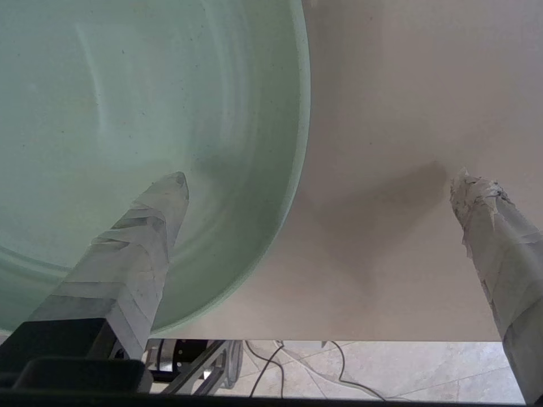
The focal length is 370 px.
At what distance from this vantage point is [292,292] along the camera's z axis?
0.17m

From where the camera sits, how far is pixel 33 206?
16.7cm

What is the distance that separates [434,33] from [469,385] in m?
1.61

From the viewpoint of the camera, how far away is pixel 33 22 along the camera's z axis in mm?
138

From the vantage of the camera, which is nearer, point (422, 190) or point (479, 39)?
point (479, 39)

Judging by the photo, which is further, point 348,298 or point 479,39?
point 348,298

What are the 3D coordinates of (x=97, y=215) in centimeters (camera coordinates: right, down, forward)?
(-7.5, 0.5, 16.3)

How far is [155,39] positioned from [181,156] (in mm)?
43

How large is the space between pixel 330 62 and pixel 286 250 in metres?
0.08

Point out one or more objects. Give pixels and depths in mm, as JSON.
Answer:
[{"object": "plate", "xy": [99, 113], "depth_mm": 151}]

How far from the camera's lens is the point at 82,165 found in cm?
16.0

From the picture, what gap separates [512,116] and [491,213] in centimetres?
4.4

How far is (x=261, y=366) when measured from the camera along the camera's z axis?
4.803 ft

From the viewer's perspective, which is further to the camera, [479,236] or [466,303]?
[466,303]

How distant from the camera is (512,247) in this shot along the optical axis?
0.09 meters

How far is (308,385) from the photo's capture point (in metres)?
1.47

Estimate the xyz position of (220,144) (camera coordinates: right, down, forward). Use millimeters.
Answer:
(-19, -22, 138)

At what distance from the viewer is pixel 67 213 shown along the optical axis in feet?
0.54
